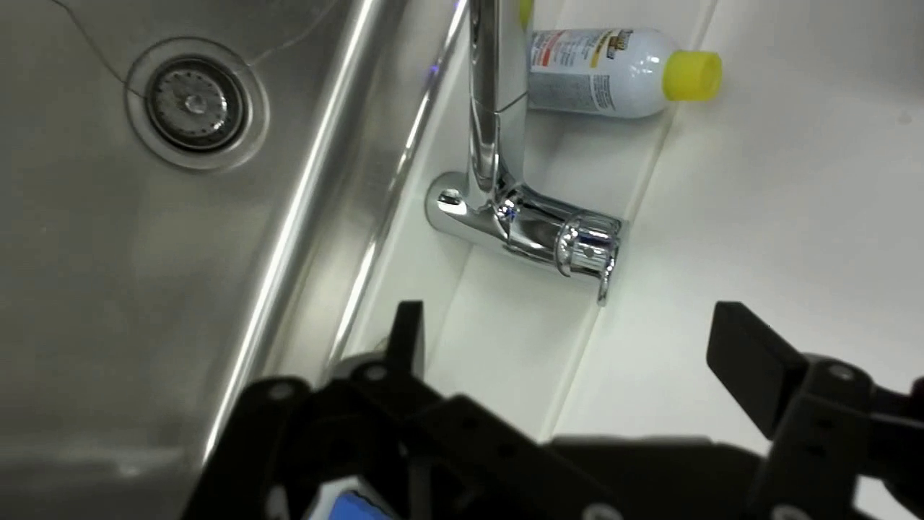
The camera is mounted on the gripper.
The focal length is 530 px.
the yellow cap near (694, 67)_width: 39 millimeters
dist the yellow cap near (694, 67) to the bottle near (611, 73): 58 millimeters
